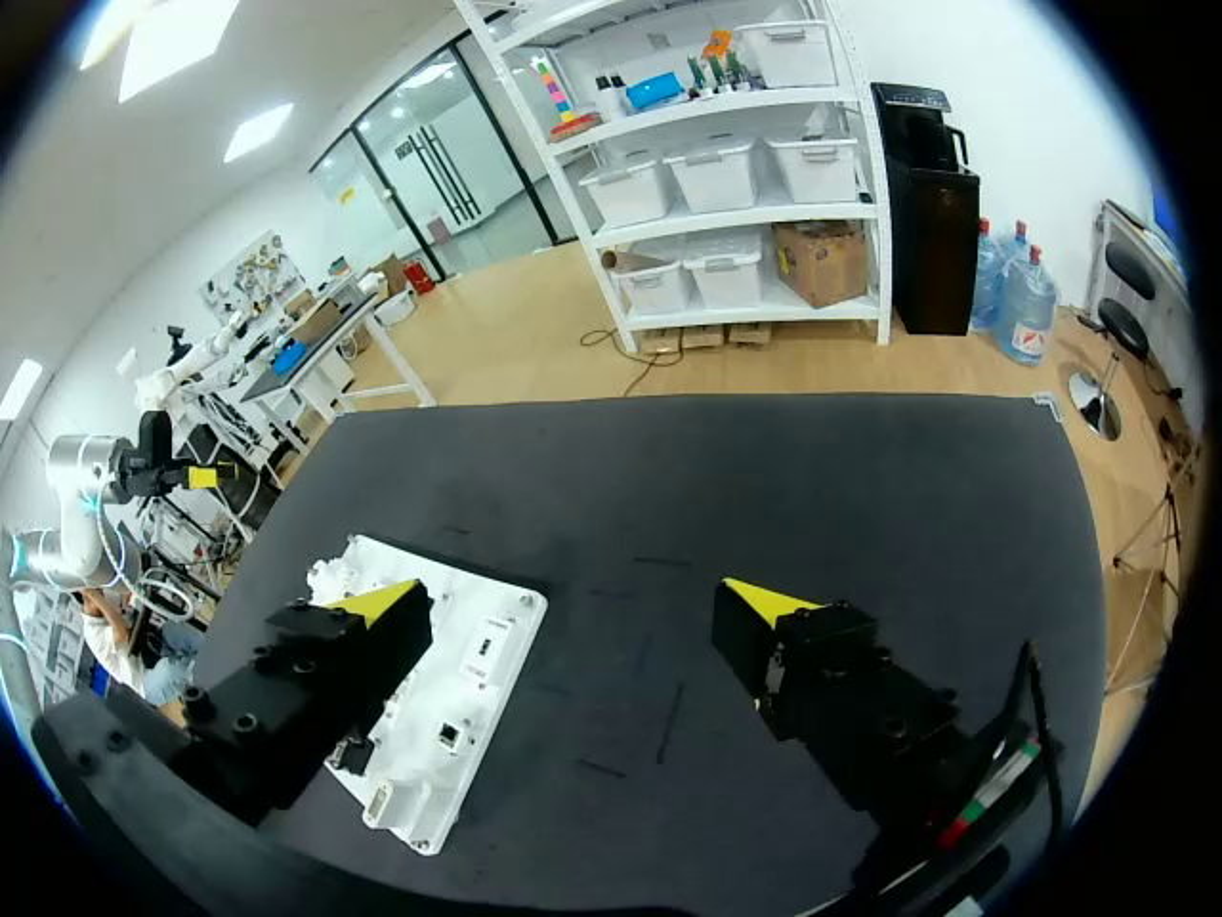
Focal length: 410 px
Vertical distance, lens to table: 10.6 inches
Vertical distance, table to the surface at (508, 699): 0.0 inches
